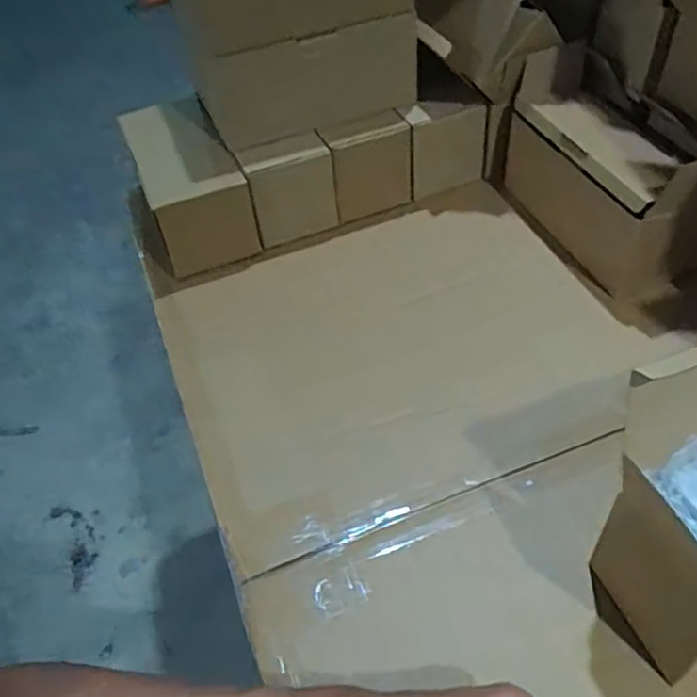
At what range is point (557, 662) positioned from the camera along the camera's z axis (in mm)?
423

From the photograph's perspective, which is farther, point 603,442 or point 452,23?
point 452,23

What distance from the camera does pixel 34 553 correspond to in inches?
50.87

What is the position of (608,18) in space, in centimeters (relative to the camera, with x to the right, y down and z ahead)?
(26.5, -33.5, 67.8)

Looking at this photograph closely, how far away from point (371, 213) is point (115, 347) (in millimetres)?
1096

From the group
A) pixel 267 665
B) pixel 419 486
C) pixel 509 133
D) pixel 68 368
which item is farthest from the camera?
pixel 68 368

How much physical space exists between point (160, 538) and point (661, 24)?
3.744 ft

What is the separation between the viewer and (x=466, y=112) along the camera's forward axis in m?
0.723

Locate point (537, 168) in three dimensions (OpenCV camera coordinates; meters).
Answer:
(0.211, -0.201, 0.745)

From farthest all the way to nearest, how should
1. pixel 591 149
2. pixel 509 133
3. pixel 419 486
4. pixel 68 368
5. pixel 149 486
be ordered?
1. pixel 68 368
2. pixel 149 486
3. pixel 509 133
4. pixel 591 149
5. pixel 419 486

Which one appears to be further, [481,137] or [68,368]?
[68,368]

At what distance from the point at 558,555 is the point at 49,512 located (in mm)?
1162

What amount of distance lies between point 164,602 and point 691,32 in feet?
3.817

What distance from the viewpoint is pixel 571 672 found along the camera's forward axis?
419 mm

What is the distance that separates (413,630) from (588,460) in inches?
7.47

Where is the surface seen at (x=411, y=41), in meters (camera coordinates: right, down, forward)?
(0.065, -0.318, 0.693)

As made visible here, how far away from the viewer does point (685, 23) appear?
24.14 inches

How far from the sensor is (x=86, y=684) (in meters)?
0.388

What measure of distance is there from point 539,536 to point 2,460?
1310mm

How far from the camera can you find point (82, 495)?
1391 millimetres

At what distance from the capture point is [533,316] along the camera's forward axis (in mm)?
731

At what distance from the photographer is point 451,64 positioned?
0.660 meters

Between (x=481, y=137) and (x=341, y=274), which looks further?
(x=481, y=137)
